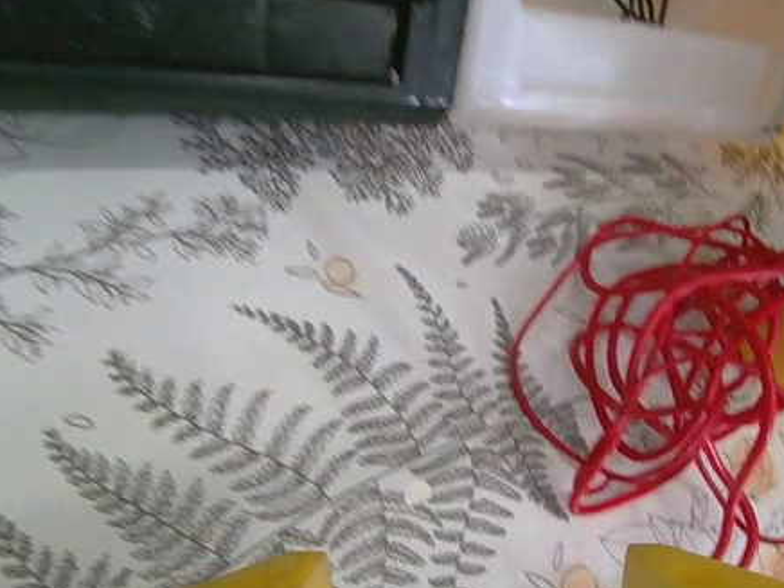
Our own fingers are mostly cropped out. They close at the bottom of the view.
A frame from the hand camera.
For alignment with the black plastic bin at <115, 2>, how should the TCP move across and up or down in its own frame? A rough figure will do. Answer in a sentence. It's 7 cm left and 7 cm up.
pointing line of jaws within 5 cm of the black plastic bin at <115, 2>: Nope.
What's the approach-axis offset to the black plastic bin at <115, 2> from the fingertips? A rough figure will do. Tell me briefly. The black plastic bin at <115, 2>: 7 cm.
